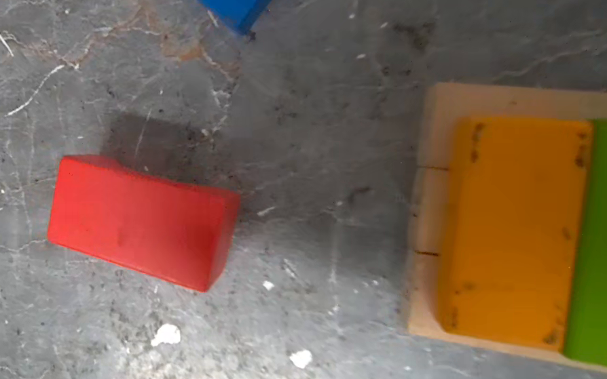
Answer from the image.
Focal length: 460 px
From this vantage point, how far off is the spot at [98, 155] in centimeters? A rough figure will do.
The depth is 17 centimeters.

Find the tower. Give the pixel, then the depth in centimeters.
[584, 228], 14 centimeters

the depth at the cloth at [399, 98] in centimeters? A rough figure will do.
The camera can't see the cloth from here.

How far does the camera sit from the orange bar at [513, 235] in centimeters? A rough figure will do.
Estimated at 14 centimeters.

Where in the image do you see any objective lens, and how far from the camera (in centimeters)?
I'd need a view that shows the objective lens, and this one doesn't.

